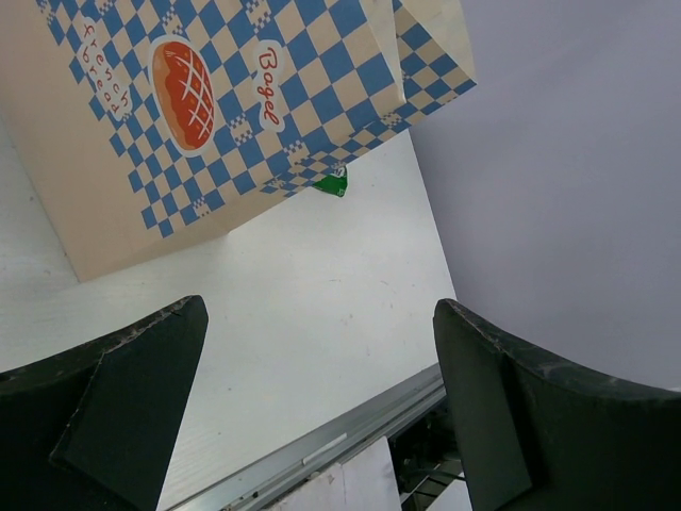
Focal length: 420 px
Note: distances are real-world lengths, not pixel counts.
est. distance point (528, 493) to point (562, 71) = 0.82 metres
deeper of point (528, 493) and point (562, 71) = point (562, 71)
point (439, 467) distance from viewpoint = 0.59 metres
